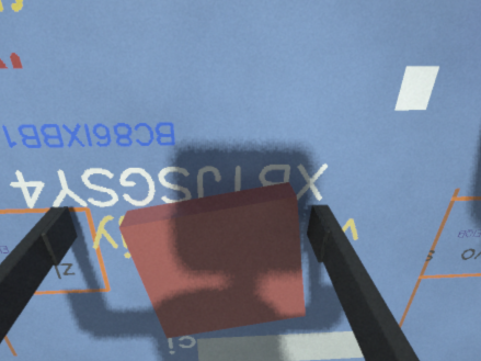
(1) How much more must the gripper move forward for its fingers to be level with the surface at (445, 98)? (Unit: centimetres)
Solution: 0.8 cm
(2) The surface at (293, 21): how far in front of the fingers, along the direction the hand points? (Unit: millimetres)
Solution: 7 mm
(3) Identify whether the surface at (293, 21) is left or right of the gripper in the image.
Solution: right
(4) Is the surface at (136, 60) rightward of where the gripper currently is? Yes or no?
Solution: no
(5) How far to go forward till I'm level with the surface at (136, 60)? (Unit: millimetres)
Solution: 6 mm
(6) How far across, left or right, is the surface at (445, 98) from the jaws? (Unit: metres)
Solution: 0.082 m right
